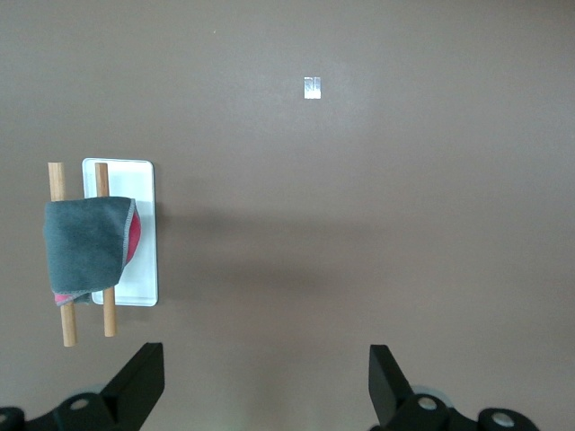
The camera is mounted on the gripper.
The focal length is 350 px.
Would you agree or disagree that, from the camera's view, the small pale tag located at (314, 88) is not on the gripper's left?
a) agree
b) disagree
Answer: a)
If the small pale tag located at (314, 88) were moved farther out on its current side of the gripper, which way would it go in the image, left or right?
a) right
b) left
Answer: a)
